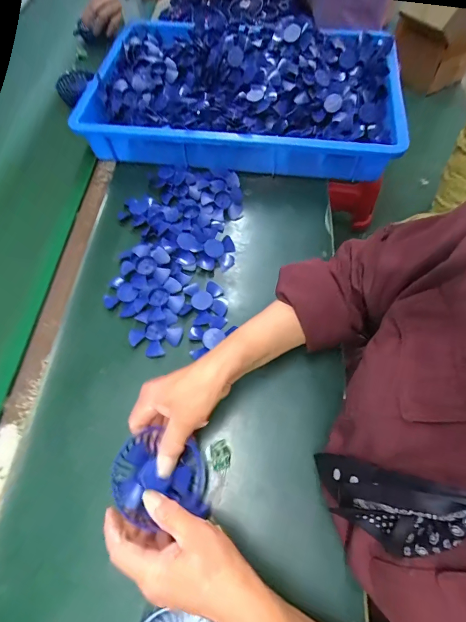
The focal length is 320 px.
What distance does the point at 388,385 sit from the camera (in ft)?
0.918

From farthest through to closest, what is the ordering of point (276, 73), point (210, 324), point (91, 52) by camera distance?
point (91, 52)
point (276, 73)
point (210, 324)

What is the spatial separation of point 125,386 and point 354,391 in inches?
11.55

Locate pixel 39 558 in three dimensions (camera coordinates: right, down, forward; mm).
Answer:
(-207, 263, 343)

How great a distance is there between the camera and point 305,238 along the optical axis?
1.883 feet

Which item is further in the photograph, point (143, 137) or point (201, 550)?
point (143, 137)

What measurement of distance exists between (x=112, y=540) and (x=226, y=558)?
0.330 feet

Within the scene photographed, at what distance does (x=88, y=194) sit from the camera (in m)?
0.596

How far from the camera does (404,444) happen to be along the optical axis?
0.260 metres

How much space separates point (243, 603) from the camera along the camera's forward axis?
26.0 cm

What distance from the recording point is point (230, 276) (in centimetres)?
51.2

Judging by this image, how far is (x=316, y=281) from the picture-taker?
15.59 inches

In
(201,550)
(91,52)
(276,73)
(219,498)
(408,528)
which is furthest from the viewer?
(91,52)

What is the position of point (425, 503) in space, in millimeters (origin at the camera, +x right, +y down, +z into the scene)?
(126, 126, 217)

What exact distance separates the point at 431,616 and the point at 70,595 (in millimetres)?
331

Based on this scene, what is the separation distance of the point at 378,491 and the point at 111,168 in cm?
65.9

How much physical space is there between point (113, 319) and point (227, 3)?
2.967ft

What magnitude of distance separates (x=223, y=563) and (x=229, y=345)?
18.9 centimetres

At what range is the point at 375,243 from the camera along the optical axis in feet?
1.229

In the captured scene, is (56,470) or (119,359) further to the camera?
(119,359)

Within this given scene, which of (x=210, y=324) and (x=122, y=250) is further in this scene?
(x=122, y=250)

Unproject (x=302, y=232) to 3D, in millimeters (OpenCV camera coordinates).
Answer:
(123, -141, 584)

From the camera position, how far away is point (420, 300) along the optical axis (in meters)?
0.280
